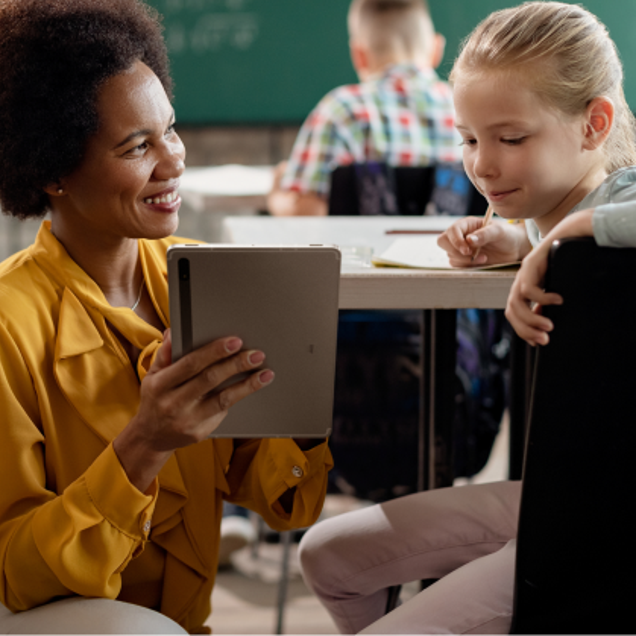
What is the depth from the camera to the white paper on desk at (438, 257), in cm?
134.2
